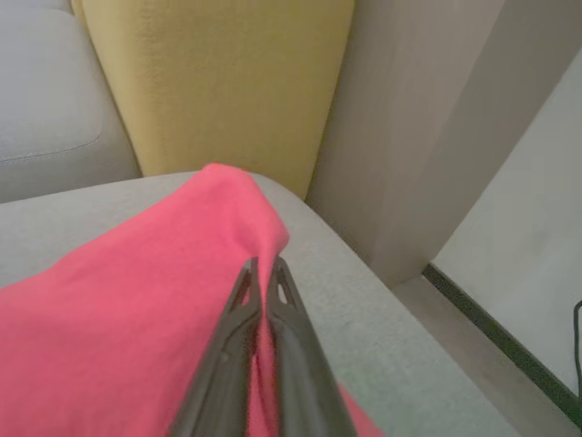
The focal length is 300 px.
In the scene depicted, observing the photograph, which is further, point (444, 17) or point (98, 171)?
point (98, 171)

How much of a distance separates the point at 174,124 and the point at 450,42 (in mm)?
358

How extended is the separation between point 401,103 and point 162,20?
12.93 inches

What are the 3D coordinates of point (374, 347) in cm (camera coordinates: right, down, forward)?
(5.7, 8.9, 20.5)

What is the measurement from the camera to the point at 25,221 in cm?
23.1

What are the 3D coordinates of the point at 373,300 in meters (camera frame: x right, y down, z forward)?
(0.065, 0.065, 0.238)

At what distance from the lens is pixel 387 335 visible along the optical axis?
21.4 cm

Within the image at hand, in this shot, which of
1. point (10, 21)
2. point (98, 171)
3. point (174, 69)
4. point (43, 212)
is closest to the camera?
point (43, 212)

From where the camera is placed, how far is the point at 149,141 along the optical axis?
435 mm

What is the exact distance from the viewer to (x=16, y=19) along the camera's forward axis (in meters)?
0.826

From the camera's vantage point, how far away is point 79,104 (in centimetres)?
47.7

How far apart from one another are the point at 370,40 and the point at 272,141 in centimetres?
19.9

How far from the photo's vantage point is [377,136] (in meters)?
0.501

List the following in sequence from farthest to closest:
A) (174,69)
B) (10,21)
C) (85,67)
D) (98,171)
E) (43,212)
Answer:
(10,21) → (85,67) → (98,171) → (174,69) → (43,212)

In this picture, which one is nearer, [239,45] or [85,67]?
[239,45]

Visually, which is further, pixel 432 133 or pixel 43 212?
pixel 432 133

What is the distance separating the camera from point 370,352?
0.201 m

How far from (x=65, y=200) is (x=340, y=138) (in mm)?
444

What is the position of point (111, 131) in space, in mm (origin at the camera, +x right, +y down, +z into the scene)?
(-284, -139, 458)

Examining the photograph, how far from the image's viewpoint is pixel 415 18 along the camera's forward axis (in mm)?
406

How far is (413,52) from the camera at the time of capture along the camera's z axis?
0.421 meters

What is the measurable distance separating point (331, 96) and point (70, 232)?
0.411 metres

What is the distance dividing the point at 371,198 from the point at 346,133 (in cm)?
12.2
